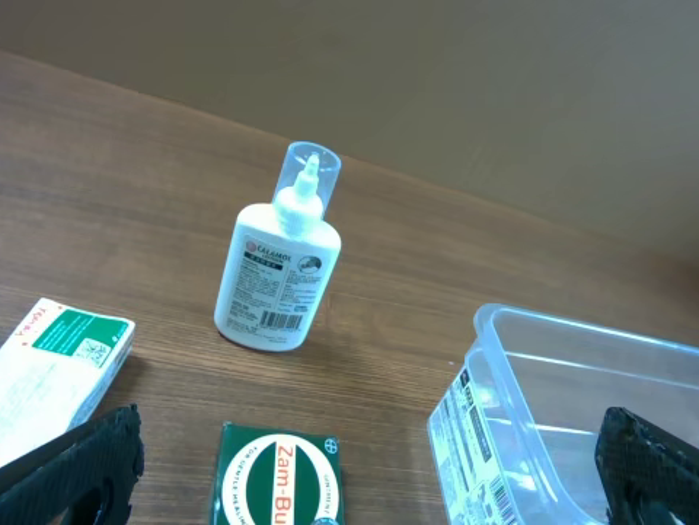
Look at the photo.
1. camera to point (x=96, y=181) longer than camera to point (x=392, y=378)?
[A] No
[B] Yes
[B] Yes
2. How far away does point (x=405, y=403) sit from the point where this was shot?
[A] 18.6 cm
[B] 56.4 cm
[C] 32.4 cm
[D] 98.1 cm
[C] 32.4 cm
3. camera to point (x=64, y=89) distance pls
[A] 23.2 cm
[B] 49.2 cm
[B] 49.2 cm
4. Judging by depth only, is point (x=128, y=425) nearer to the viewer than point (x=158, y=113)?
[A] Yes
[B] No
[A] Yes
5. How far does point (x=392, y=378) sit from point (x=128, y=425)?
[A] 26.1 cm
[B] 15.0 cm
[A] 26.1 cm
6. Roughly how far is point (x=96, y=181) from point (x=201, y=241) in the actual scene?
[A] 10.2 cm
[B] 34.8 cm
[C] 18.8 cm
[A] 10.2 cm
